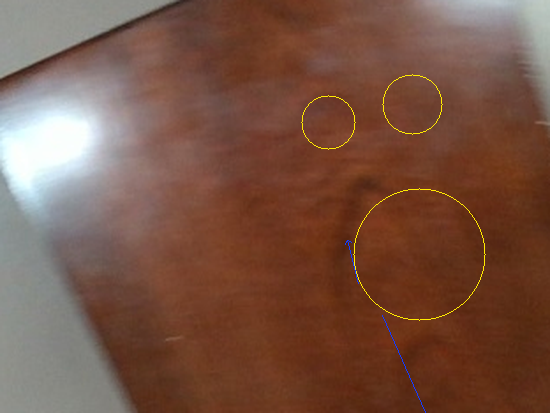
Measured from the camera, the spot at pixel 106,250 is 14 in away.
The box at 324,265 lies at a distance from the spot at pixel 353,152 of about 2 in.
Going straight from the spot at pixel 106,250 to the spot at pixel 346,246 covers 5 in.
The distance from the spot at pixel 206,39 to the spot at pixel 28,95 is 4 in.
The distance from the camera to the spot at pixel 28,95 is 13 in.
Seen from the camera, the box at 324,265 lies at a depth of 14 in.
